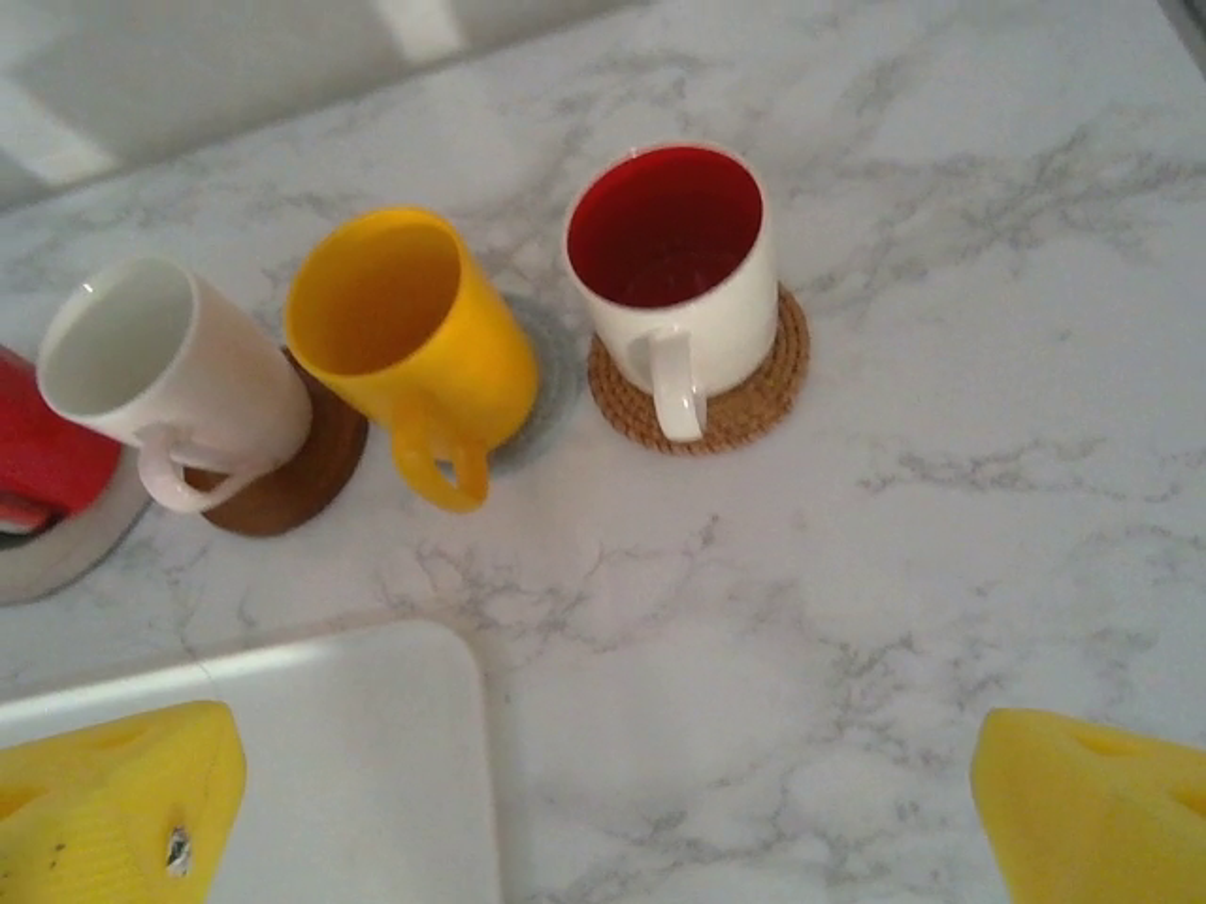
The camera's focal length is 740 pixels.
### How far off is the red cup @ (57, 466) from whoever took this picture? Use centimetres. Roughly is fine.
39

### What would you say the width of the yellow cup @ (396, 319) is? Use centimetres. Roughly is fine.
7

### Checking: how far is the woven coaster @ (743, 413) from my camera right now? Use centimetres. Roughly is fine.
34

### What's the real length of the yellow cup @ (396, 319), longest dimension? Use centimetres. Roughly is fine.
11

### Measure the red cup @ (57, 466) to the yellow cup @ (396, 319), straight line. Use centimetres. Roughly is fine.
22

